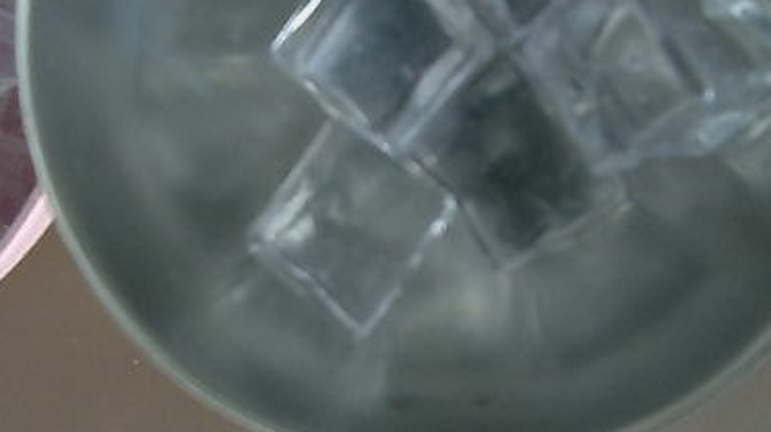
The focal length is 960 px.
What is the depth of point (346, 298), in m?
0.106
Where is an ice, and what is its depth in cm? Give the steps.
Position in the image: (350, 224)
Edges: (304, 290), (396, 162)
Span in the image = √((396 − 304)² + (290 − 162)²) = 158 px
Actual span ≈ 1.8 cm
Distance from the camera = focal length × actual span ÷ span in the image = 960 × 1.8 ÷ 158 = 10.9 cm
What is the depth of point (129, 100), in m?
0.111
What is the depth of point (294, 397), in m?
0.102
